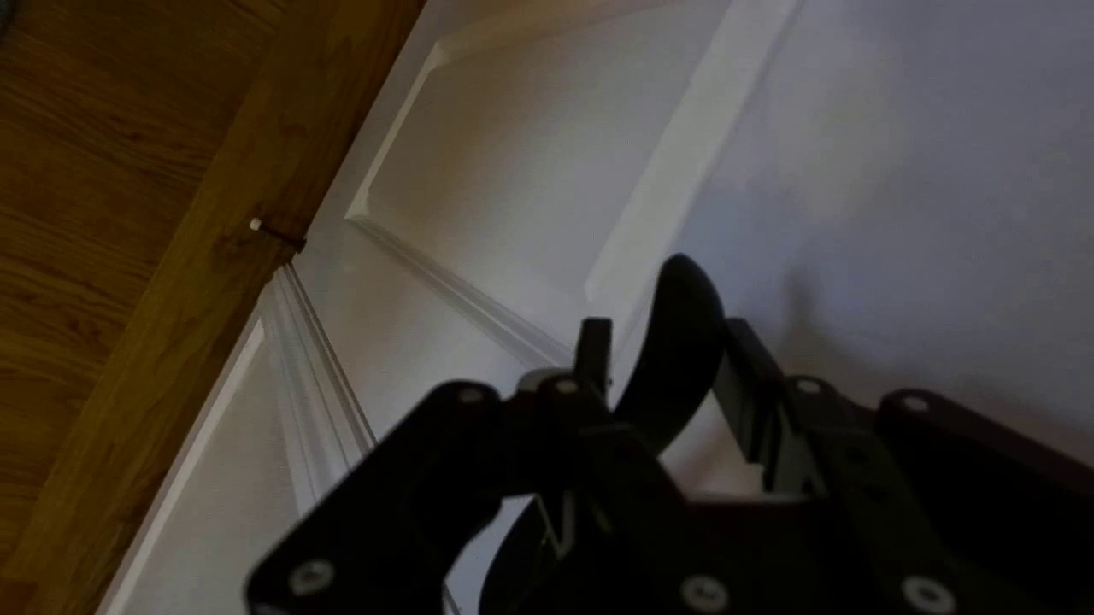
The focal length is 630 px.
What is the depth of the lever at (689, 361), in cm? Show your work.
Physical size ≈ 2.1 cm
Endpoints: (642, 346), (717, 370)
Size in pixels = √((717 - 642)² + (370 - 346)²) = 79 px
Distance from the camera = focal length · physical size / size in pixels = 630 · 2.1 / 79 = 16.7 cm
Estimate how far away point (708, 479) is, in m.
0.205
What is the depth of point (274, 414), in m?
0.662
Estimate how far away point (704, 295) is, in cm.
16.6
